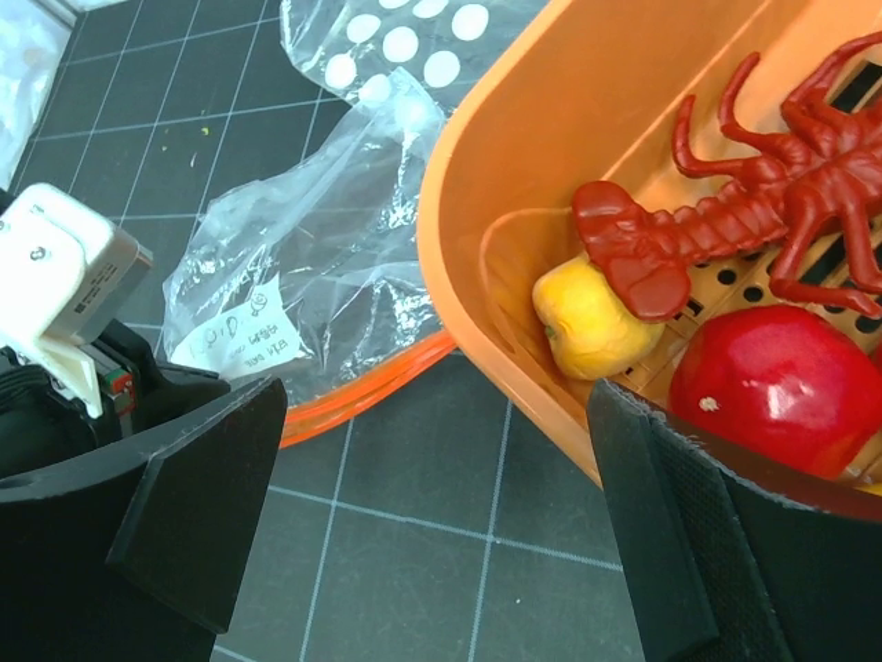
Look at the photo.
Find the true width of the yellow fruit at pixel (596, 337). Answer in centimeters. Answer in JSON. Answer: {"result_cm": 4.2}
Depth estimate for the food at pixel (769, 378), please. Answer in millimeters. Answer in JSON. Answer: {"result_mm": 199}
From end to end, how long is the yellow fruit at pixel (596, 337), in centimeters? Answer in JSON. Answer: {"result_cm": 6.0}
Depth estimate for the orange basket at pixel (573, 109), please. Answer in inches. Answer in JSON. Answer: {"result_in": 9.2}
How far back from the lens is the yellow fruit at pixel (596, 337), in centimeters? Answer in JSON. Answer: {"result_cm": 24.5}
